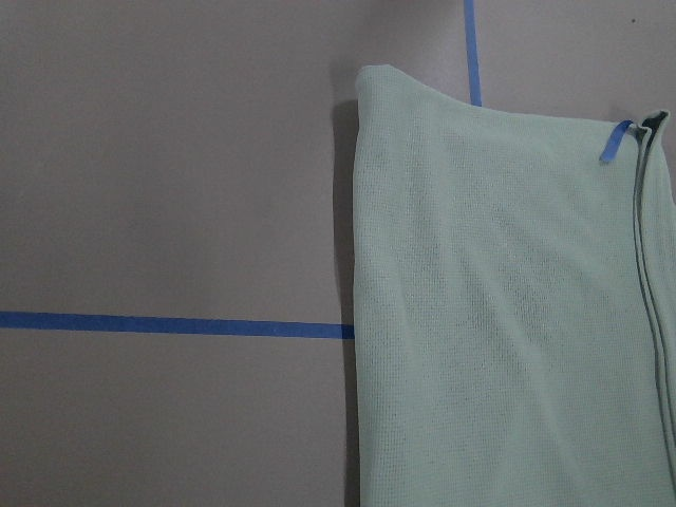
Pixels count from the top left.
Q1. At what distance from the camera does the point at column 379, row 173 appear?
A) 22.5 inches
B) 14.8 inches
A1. B) 14.8 inches

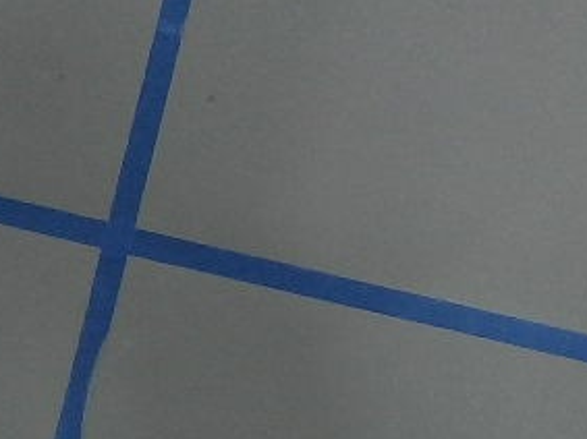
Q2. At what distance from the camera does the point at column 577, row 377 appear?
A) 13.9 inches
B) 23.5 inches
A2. A) 13.9 inches

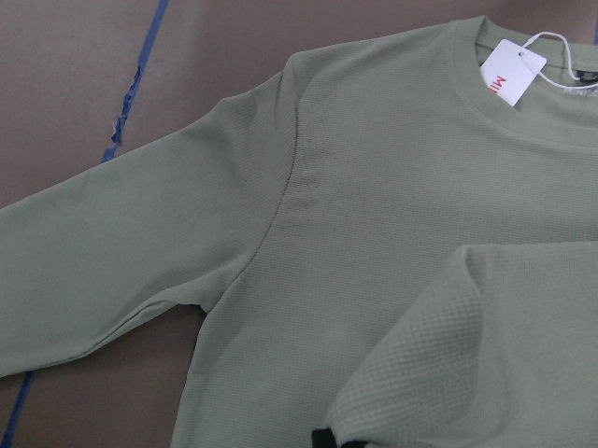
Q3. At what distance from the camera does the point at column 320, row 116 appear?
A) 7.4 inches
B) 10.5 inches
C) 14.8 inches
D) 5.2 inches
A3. C) 14.8 inches

